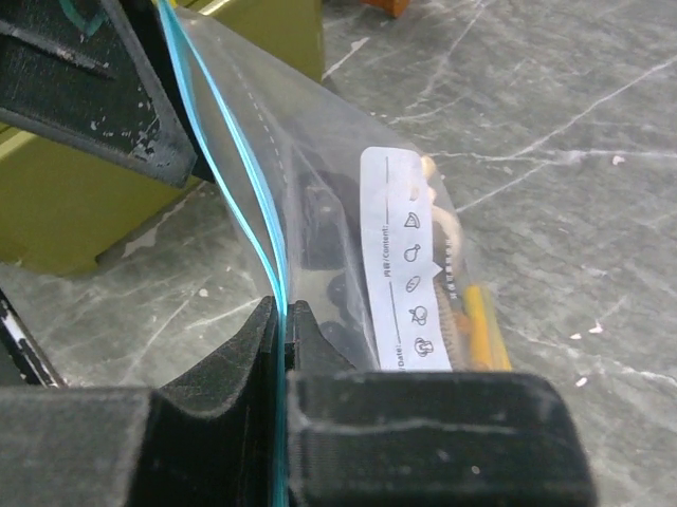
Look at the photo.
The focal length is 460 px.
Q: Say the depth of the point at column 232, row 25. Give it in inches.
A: 11.4 in.
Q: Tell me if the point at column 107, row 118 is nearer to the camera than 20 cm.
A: Yes.
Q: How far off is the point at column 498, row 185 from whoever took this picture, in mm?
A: 396 mm.
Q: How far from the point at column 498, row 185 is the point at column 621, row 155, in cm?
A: 10.3 cm.
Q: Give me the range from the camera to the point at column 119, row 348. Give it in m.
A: 0.370 m.
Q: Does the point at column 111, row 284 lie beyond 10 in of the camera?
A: Yes.
